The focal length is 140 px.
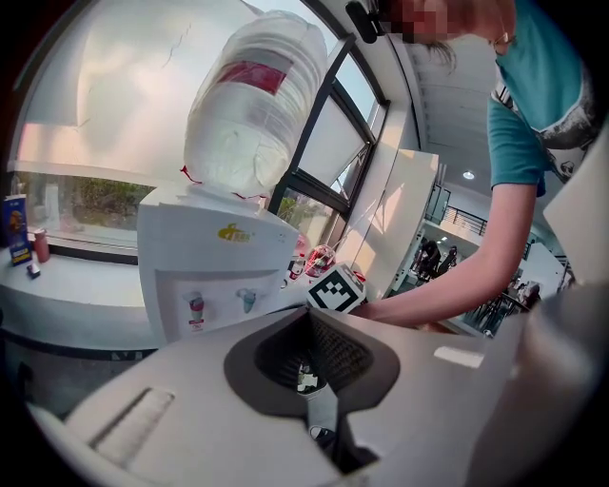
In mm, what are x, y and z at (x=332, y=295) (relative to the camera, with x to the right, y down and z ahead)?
(36, 75, 188)

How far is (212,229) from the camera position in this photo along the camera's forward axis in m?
0.19

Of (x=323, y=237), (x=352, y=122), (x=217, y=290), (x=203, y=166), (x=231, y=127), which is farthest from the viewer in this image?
(x=323, y=237)

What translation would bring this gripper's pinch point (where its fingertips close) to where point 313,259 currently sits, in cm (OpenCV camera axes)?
(5.2, 10.7, 113.3)

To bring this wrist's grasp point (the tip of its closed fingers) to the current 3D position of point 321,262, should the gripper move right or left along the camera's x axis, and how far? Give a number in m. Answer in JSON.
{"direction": "right", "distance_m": 0.115}

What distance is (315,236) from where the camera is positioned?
1.67 m

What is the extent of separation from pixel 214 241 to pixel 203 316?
168 mm

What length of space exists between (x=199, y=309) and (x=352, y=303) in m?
0.27

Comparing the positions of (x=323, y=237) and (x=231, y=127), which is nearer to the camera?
(x=231, y=127)

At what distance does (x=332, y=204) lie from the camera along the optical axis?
50.15 inches

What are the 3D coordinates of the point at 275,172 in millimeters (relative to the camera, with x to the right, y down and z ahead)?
(-67, -147, 286)

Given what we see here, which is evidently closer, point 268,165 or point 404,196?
point 268,165

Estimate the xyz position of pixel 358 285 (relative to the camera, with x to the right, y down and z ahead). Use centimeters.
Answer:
(7.2, 6.3, 19.0)

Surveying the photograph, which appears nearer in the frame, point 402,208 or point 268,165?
point 268,165

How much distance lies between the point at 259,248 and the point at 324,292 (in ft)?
0.48

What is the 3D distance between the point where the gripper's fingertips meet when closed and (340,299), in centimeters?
8.7

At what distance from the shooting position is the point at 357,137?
121.4 centimetres

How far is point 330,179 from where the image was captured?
1.24 metres

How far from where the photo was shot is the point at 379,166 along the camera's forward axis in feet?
4.31

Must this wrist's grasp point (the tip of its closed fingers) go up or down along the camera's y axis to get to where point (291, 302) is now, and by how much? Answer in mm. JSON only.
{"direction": "down", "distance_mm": 339}

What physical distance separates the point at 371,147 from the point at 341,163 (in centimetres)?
48.7

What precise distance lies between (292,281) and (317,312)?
923 millimetres

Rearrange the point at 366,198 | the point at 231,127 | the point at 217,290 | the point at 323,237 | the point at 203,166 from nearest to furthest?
the point at 231,127 < the point at 203,166 < the point at 217,290 < the point at 366,198 < the point at 323,237

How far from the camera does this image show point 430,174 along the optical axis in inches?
38.58

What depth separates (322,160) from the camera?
1.07 meters

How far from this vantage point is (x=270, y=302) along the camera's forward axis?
36.8cm

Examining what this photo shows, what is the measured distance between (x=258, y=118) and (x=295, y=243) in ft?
0.84
